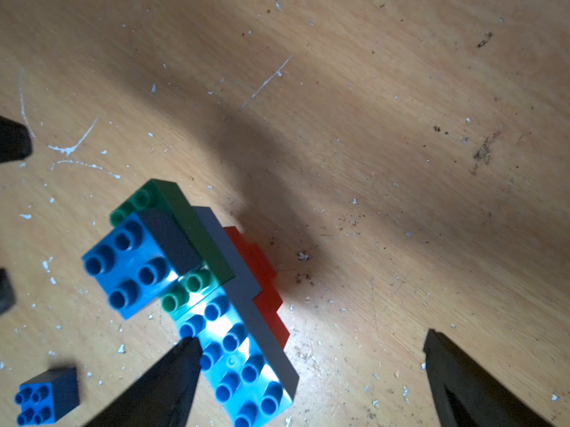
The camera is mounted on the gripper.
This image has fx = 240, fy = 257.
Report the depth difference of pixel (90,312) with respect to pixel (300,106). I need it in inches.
1.6

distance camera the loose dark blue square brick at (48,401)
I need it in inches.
8.5

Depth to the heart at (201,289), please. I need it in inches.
4.6

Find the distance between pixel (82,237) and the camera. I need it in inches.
9.2

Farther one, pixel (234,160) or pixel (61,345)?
pixel (61,345)

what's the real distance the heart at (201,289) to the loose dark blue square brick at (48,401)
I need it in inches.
8.4

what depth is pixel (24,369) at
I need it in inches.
9.7

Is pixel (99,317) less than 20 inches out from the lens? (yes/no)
Yes.

